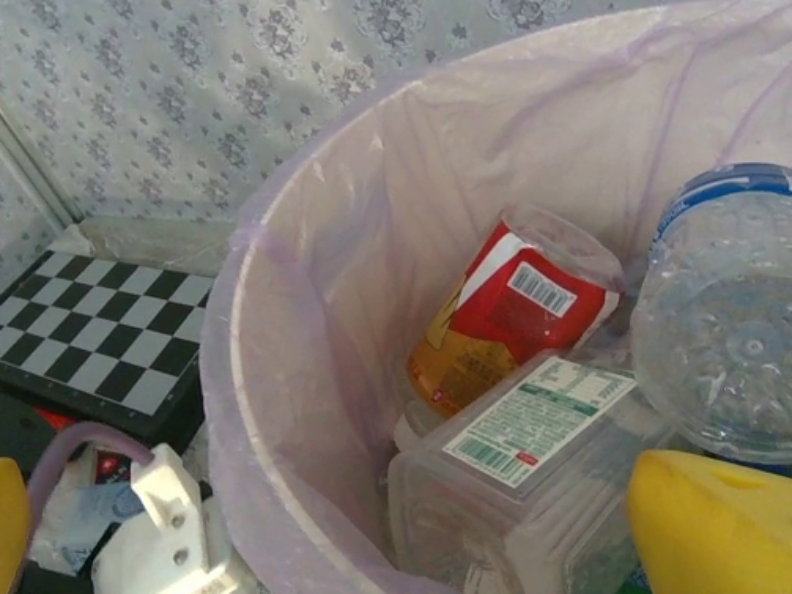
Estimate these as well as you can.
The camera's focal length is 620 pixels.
From the end effector fingertips to the bin at (229, 347) it is 9.6 centimetres.
